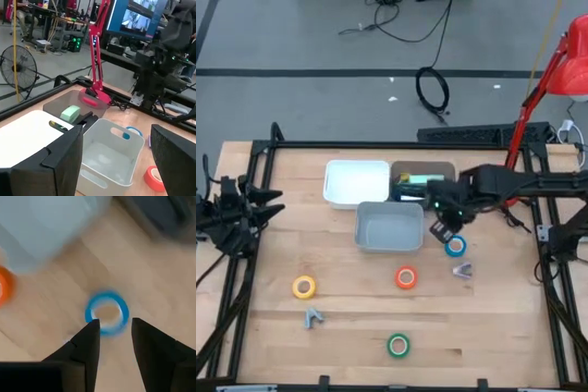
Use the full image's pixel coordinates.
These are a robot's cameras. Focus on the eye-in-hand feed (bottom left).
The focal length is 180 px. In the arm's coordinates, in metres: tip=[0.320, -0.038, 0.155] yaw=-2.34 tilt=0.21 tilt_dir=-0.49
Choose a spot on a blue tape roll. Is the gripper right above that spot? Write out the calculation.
Blue tape roll: pixel (108, 312)
Spot straight below the gripper: (111, 291)
Error right in the image ≈ -0.005 m
Error up in the image ≈ -0.030 m
Image right, in the arm's axes = (cos(yaw), sin(yaw)) = (cos(-2.34), sin(-2.34)) = (-0.696, -0.718)
Image up, in the arm's axes = (-sin(yaw), cos(yaw)) = (0.718, -0.696)
Move = error right × image right + error up × image up = -0.005 × (-0.696, -0.718) + (-0.030) × (0.718, -0.696) = (-0.018, 0.024) m
New position = tip + move = (0.320, -0.038) + (-0.018, 0.024) = (0.302, -0.014) m
Distance to move = √((-0.018)² + 0.024²) = 0.030 m
Lined up (within 0.02 m)? 0.030 ≥ 0.02, so no
